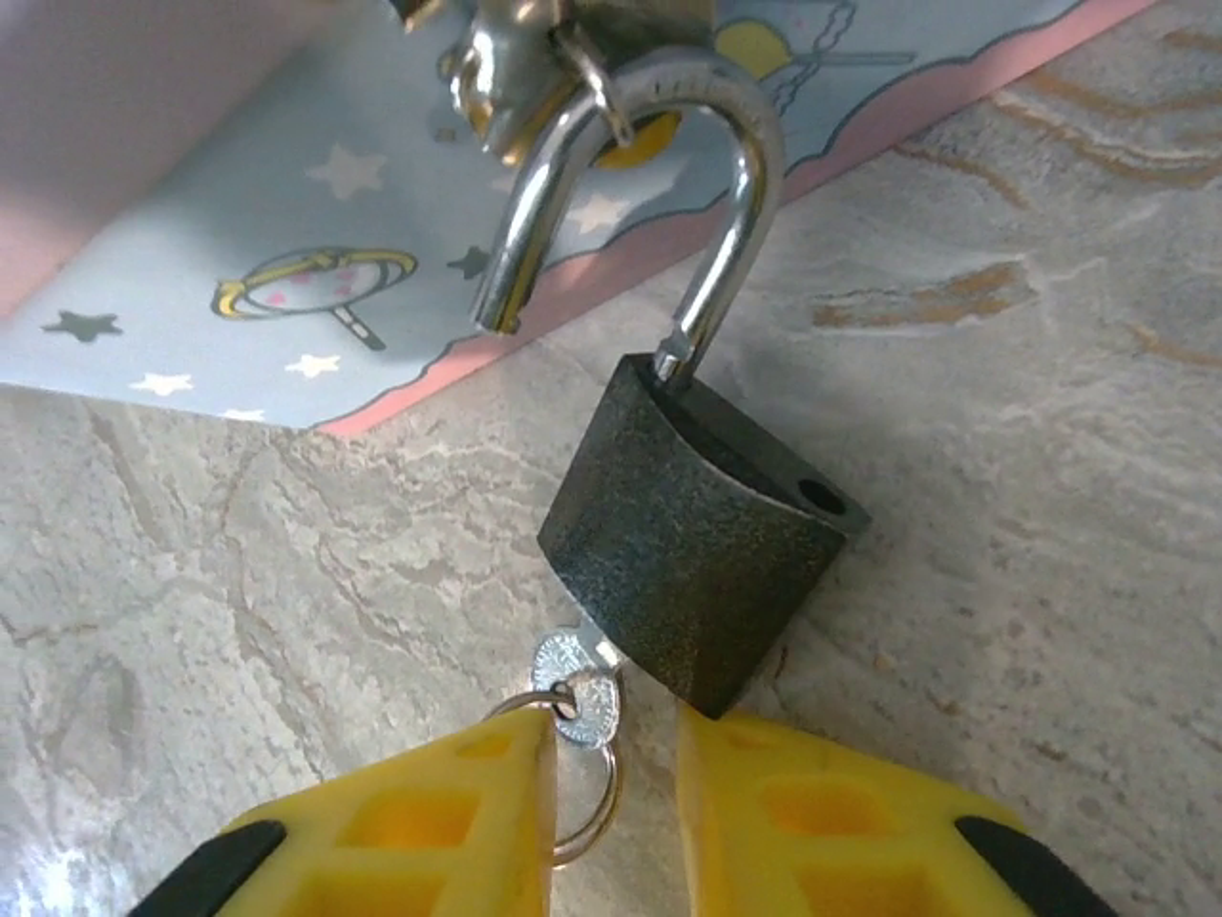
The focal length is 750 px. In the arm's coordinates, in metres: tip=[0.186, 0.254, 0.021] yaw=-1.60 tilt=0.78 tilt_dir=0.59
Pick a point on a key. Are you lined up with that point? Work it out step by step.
Key: pixel (583, 696)
Going straight down, the gripper lands at: (647, 732)
Error right in the picture ~ -0.007 m
Error up in the picture ~ 0.005 m
Picture right, in the arm's axes = (cos(yaw), sin(yaw)) = (cos(-1.60), sin(-1.60)) = (-0.029, -1.000)
Picture up, in the arm's axes = (-sin(yaw), cos(yaw)) = (1.000, -0.029)
Move = error right * picture right + error up * picture up = -0.007 * (-0.029, -1.000) + 0.005 * (1.000, -0.029) = (0.005, 0.007) m
Goal = tip + move = (0.186, 0.254) + (0.005, 0.007) = (0.191, 0.261) m
Length of the move = sqrt(0.005**2 + 0.007**2) = 0.009 m
Lined up (within 0.02 m)? 0.009 < 0.02, so yes
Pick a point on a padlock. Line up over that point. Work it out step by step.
Padlock: pixel (697, 545)
Going straight down, the gripper lands at: (647, 732)
Error right in the picture ~ 0.019 m
Error up in the picture ~ 0.024 m
Picture right, in the arm's axes = (cos(yaw), sin(yaw)) = (cos(-1.60), sin(-1.60)) = (-0.029, -1.000)
Picture up, in the arm's axes = (-sin(yaw), cos(yaw)) = (1.000, -0.029)
Move = error right * picture right + error up * picture up = 0.019 * (-0.029, -1.000) + 0.024 * (1.000, -0.029) = (0.023, -0.020) m
Goal = tip + move = (0.186, 0.254) + (0.023, -0.020) = (0.209, 0.234) m
Length of the move = sqrt(0.023**2 + (-0.020)**2) = 0.030 m
Lined up before the move (within 0.02 m)? 0.030 >= 0.02, so no
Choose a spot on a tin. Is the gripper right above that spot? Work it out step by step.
Tin: pixel (289, 268)
Going straight down, the gripper lands at: (647, 732)
Error right in the picture ~ -0.020 m
Error up in the picture ~ 0.054 m
Picture right, in the arm's axes = (cos(yaw), sin(yaw)) = (cos(-1.60), sin(-1.60)) = (-0.029, -1.000)
Picture up, in the arm's axes = (-sin(yaw), cos(yaw)) = (1.000, -0.029)
Move = error right * picture right + error up * picture up = -0.020 * (-0.029, -1.000) + 0.054 * (1.000, -0.029) = (0.055, 0.018) m
Goal = tip + move = (0.186, 0.254) + (0.055, 0.018) = (0.241, 0.272) m
Length of the move = sqrt(0.055**2 + 0.018**2) = 0.058 m
Lined up (within 0.02 m)? 0.058 >= 0.02, so no
